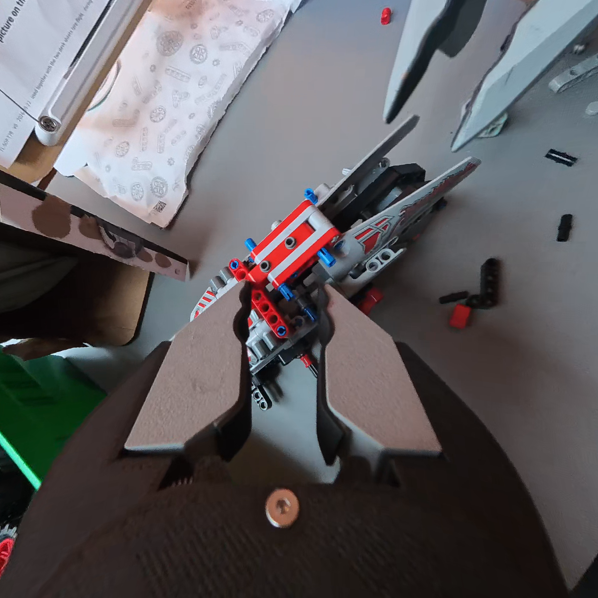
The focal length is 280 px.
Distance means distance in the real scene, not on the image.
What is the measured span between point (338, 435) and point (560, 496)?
17.1 centimetres

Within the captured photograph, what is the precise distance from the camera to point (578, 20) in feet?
0.38

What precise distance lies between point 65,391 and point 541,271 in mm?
352

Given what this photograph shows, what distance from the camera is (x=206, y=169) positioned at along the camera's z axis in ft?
0.92

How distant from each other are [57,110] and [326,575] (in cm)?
35.3

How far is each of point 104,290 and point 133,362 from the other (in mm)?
85

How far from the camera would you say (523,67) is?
0.412 feet

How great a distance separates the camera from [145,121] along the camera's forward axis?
11.64 inches

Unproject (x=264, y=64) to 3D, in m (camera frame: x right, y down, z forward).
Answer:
(-0.035, -0.231, 0.290)

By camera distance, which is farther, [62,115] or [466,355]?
[62,115]

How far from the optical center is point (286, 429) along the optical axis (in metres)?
0.20

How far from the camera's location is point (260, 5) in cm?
29.8

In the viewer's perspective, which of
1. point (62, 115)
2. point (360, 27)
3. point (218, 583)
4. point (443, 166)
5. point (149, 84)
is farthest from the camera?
point (149, 84)

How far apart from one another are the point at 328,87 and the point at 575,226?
21.7cm

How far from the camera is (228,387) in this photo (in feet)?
0.25

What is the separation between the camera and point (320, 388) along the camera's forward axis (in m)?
0.08

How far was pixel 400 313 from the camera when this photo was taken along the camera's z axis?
0.653ft

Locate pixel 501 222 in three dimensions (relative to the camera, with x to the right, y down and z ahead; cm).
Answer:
(13.3, -4.9, 19.6)

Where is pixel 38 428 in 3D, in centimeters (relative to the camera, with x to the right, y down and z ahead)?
(-15.8, 8.0, 15.9)

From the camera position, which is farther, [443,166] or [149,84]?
[149,84]

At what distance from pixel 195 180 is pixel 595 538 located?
14.78 inches

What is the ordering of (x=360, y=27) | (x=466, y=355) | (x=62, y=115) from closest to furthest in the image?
(x=466, y=355) → (x=62, y=115) → (x=360, y=27)

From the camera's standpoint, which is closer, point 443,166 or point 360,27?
point 443,166
